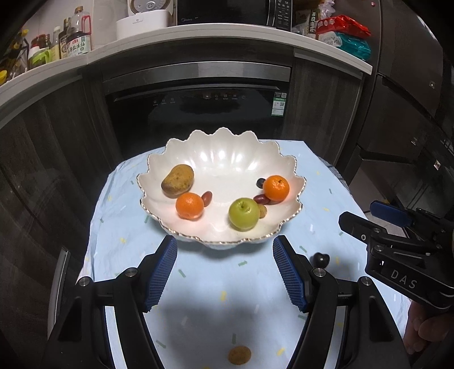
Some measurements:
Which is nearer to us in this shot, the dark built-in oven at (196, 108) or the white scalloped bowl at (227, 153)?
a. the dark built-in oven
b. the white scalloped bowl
b
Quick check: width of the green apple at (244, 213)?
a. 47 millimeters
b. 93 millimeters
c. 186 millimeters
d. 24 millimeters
a
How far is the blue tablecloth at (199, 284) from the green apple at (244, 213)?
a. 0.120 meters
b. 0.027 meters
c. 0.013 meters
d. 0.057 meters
a
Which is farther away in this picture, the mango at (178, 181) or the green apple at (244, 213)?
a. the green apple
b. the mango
b
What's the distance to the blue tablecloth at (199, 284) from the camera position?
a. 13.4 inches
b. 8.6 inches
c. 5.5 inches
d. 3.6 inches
b
